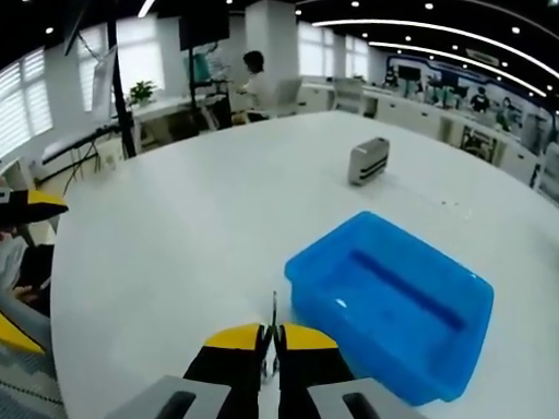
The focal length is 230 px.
Input: How much distance lies between pixel x=355, y=310 and the blue rectangular plastic container at pixel x=393, y=304, point to point?
Output: It's about 4 centimeters.
Input: Give me the difference in range between pixel x=343, y=141 and the blue rectangular plastic container at pixel x=393, y=304, the first being farther.
Output: Close to 42 centimeters.
Input: What's the z-distance of pixel x=430, y=316 from the camera?
Output: 17 centimeters or so.
Input: Estimate how far from the lens pixel x=326, y=74 is.
Output: I'd estimate 532 centimeters.
Input: Distance from camera to pixel x=167, y=100 minus distance to pixel x=355, y=310: what is it?
Output: 206 centimeters.
Input: in the picture how much farther away pixel x=174, y=71 is than pixel x=213, y=108
Output: Around 131 centimeters deeper.
Input: What's the as-the-crow-flies distance from pixel x=174, y=71 to pixel x=343, y=141?
Output: About 438 centimeters apart.
